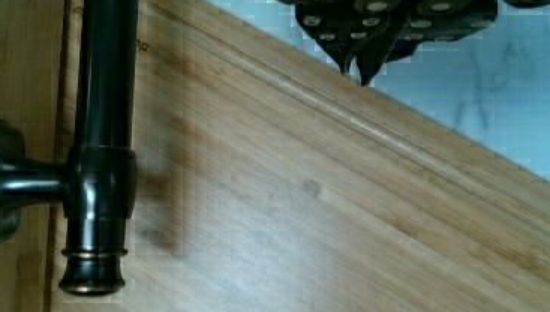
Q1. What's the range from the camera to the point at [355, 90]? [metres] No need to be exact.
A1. Its depth is about 0.25 metres.

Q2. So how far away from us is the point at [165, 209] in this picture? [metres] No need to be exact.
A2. Estimated at 0.25 metres.

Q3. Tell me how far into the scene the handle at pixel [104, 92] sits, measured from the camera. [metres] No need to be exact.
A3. About 0.18 metres.

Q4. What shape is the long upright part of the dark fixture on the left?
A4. It is a straight, rounded bar, like a cylinder.

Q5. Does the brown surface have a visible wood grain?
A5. Yes, it does.

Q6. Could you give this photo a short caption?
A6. Dark metal handle against a wooden panel

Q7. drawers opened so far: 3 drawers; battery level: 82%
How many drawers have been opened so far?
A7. So far, 3 drawers have been opened.

